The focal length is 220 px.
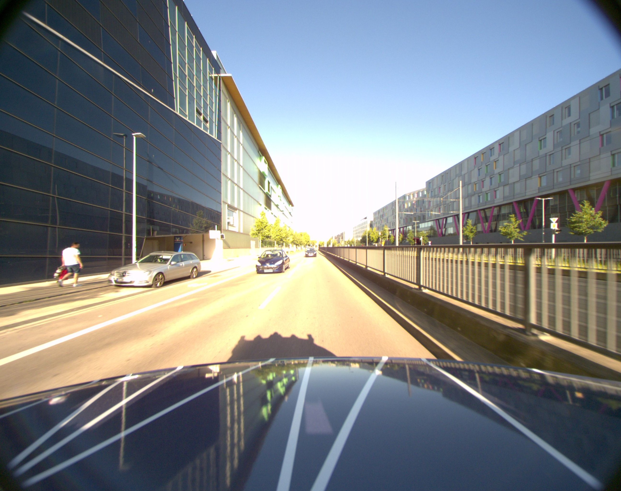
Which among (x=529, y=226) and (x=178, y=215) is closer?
(x=178, y=215)

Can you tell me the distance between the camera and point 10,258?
329 inches

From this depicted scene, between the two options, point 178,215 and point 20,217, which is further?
point 178,215

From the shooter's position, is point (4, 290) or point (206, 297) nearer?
point (206, 297)

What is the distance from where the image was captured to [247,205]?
1484 inches

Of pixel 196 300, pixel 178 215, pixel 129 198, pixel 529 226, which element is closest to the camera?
pixel 196 300

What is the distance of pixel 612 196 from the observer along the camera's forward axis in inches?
1382

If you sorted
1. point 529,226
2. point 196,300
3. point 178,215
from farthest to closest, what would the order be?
point 529,226
point 178,215
point 196,300

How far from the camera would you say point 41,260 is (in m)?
9.29

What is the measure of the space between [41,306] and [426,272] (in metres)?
11.0

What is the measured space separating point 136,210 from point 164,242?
19.8ft

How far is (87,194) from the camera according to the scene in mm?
11223

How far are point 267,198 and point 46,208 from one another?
44215 mm

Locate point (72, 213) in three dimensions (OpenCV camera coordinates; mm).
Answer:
(-11537, -1656, 10520)

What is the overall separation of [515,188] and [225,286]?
217 feet

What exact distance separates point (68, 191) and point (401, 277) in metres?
15.1

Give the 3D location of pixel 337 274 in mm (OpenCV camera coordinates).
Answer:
(1484, 1550, 12758)

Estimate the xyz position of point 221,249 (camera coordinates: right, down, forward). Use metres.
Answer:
(-11.40, 0.17, 27.56)

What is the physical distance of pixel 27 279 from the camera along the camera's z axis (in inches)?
349

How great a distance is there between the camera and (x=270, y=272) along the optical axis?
513 inches

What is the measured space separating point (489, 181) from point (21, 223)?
3048 inches

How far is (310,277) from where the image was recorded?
1175 cm

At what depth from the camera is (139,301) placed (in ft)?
24.8
